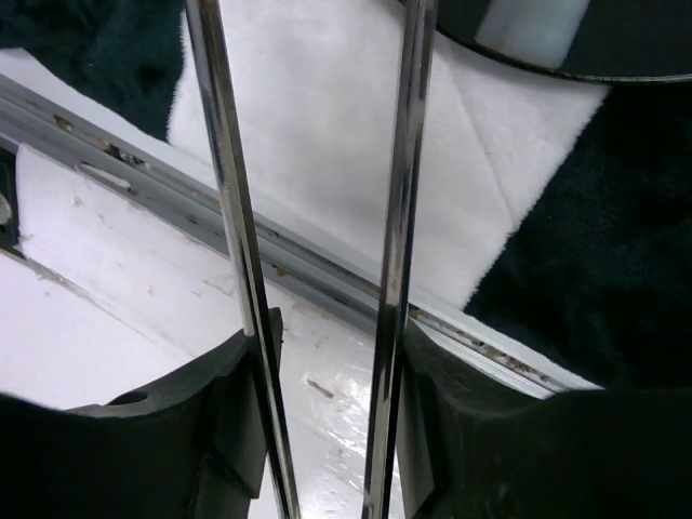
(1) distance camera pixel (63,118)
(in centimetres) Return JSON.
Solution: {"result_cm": 24.3}
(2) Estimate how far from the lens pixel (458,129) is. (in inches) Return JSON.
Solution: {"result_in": 6.2}
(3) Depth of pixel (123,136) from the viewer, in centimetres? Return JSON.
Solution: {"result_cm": 23.2}
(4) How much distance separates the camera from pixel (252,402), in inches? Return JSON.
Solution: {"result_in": 3.9}
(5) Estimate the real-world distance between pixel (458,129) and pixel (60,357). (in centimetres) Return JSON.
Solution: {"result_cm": 36.0}
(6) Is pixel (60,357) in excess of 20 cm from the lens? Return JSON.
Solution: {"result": true}
